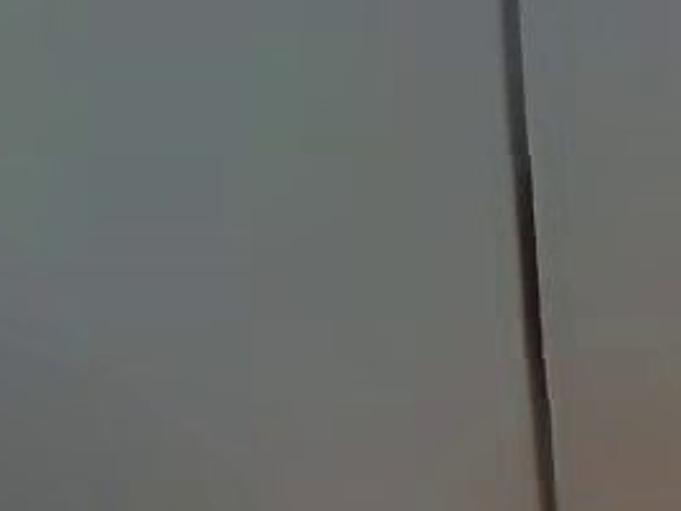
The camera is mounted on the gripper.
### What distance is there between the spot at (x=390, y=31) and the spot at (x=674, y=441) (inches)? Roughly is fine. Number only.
5

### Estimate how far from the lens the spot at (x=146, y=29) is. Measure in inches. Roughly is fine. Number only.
14

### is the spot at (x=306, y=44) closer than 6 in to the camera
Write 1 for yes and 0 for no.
0

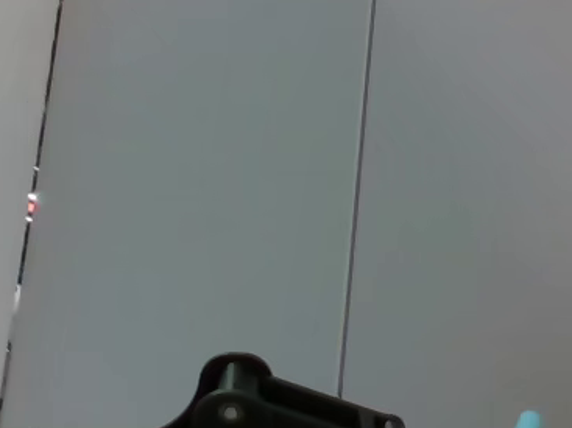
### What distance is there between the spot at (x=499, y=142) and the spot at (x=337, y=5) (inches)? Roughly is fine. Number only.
7

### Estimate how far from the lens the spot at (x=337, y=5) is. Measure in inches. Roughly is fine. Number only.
27

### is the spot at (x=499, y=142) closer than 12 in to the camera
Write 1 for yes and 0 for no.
0

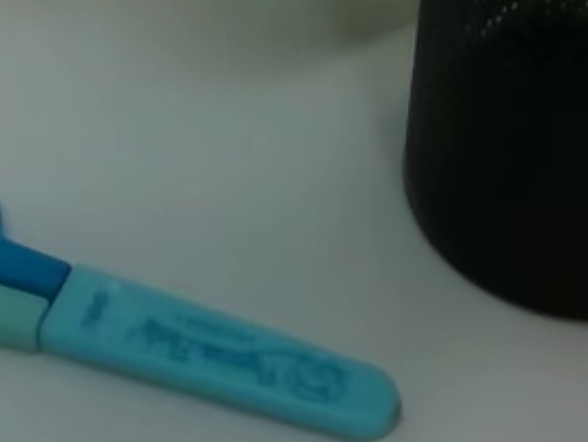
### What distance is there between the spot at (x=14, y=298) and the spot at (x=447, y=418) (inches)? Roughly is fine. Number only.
3

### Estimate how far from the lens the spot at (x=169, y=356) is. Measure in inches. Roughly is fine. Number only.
10

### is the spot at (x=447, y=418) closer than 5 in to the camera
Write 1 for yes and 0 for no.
0

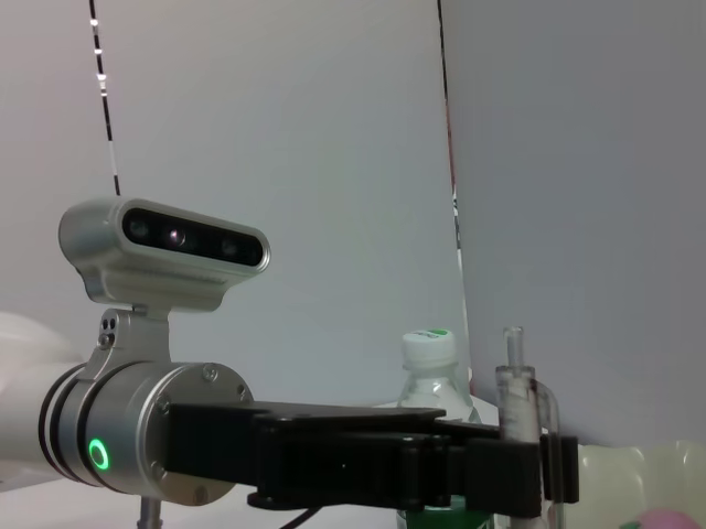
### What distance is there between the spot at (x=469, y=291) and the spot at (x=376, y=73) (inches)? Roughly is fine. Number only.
12

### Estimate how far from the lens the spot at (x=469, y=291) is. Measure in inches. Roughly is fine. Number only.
33

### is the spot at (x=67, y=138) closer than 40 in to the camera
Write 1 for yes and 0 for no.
1

